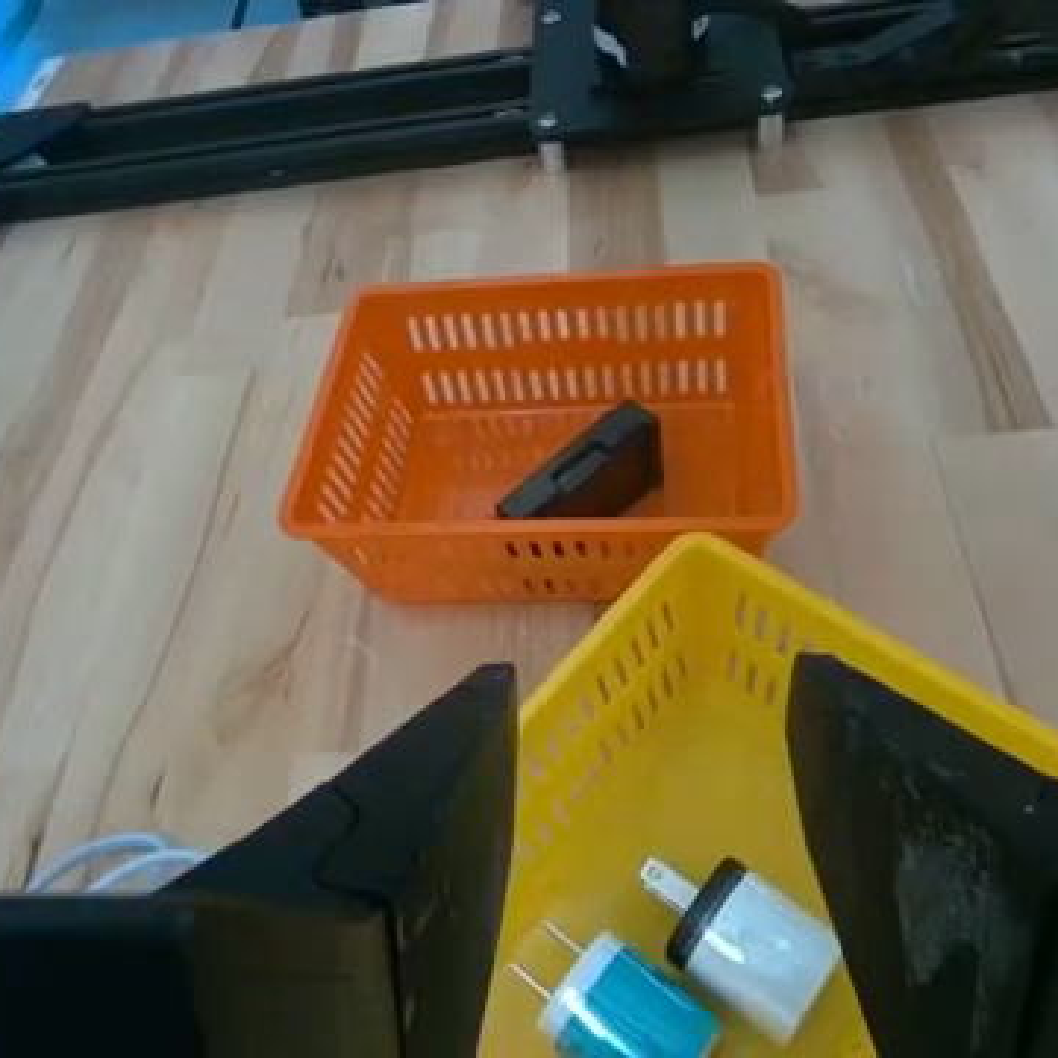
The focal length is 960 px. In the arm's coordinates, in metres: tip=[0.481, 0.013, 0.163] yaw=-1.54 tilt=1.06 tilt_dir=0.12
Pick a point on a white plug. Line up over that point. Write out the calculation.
White plug: pixel (742, 938)
Spot straight below the gripper: (723, 1016)
Offset right in the picture ≈ 0.005 m
Offset up in the picture ≈ 0.015 m
Picture right, in the arm's axes = (cos(yaw), sin(yaw)) = (cos(-1.54), sin(-1.54)) = (0.031, -1.000)
Picture up, in the arm's axes = (-sin(yaw), cos(yaw)) = (1.000, 0.031)
Move = offset right * picture right + offset up * picture up = 0.005 * (0.031, -1.000) + 0.015 * (1.000, 0.031) = (0.015, -0.005) m
Target = tip + move = (0.481, 0.013) + (0.015, -0.005) = (0.496, 0.008) m
Length of the move = sqrt(0.015^2 + (-0.005)^2) = 0.016 m
Already lined up (within 0.02 m)? 0.016 < 0.02, so yes
